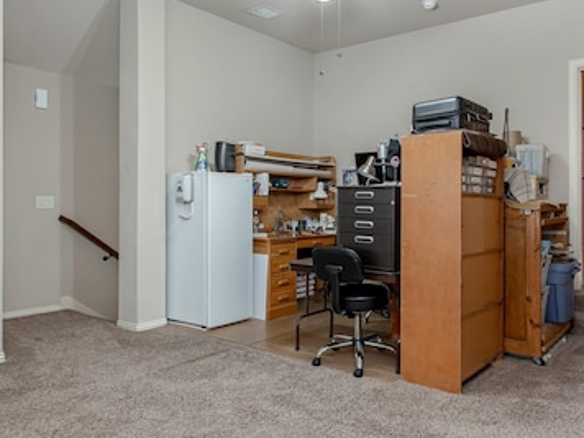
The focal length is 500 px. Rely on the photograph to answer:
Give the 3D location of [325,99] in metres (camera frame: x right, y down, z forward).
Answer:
(0.44, -1.57, 6.45)

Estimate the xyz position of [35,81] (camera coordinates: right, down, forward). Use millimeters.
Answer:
(-2644, -1430, 5227)

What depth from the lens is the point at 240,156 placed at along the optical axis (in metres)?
5.13

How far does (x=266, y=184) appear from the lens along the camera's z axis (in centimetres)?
535

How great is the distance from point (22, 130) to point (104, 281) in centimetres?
176

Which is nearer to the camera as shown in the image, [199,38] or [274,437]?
[274,437]

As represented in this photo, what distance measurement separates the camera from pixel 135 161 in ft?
14.8

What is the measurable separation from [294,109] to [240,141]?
3.52ft

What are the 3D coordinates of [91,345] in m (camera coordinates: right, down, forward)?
(-1.61, 1.01, 4.11)

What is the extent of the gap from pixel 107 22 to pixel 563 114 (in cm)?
450

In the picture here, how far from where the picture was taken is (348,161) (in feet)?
20.4

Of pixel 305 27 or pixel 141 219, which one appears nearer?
pixel 141 219

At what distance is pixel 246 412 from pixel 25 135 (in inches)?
156

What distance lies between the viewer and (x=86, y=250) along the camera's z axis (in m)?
5.54

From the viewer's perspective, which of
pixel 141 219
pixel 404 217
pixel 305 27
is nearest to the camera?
pixel 404 217

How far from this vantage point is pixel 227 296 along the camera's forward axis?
4.68 meters

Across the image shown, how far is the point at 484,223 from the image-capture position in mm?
3233

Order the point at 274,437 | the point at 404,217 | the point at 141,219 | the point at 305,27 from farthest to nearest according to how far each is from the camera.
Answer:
the point at 305,27, the point at 141,219, the point at 404,217, the point at 274,437

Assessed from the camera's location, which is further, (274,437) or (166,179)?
(166,179)

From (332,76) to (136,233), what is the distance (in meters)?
3.33

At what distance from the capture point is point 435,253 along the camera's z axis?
2.99 metres

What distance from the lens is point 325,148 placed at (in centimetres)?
646

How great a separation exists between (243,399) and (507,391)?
158 centimetres
